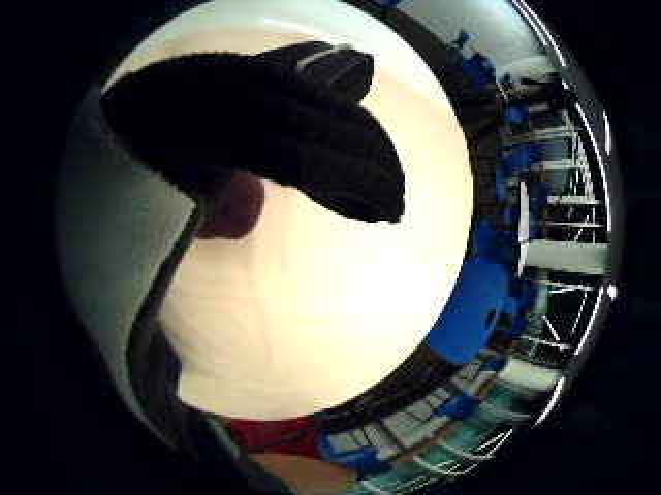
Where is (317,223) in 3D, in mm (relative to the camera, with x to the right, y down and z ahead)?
(-22, -17, 185)

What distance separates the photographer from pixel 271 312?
181mm

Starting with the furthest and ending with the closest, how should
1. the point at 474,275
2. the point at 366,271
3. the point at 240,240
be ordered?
the point at 474,275 > the point at 366,271 > the point at 240,240

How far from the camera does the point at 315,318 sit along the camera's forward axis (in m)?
0.202

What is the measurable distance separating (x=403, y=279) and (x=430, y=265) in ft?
0.240

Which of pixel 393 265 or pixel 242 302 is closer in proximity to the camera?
pixel 242 302

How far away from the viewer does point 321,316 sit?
0.204m

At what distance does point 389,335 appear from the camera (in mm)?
255

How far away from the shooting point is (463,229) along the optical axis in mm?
304

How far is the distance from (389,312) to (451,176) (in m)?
0.299

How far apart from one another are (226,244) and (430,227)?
0.315 m

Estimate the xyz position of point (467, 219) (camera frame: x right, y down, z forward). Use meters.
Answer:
(0.325, -0.046, 0.307)

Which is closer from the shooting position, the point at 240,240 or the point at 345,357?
the point at 240,240

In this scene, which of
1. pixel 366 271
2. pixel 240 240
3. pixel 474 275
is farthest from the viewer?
pixel 474 275

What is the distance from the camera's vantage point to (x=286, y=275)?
7.15 inches

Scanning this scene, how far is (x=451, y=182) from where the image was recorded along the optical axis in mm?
265

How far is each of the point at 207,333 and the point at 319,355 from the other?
0.566 ft

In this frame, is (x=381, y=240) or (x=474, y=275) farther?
(x=474, y=275)

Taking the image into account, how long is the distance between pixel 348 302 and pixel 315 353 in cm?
10.3

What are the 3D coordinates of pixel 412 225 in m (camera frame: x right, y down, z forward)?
(0.125, -0.020, 0.238)

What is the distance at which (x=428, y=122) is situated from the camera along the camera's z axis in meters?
0.223

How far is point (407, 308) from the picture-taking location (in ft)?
0.863

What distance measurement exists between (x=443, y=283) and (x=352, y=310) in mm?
230
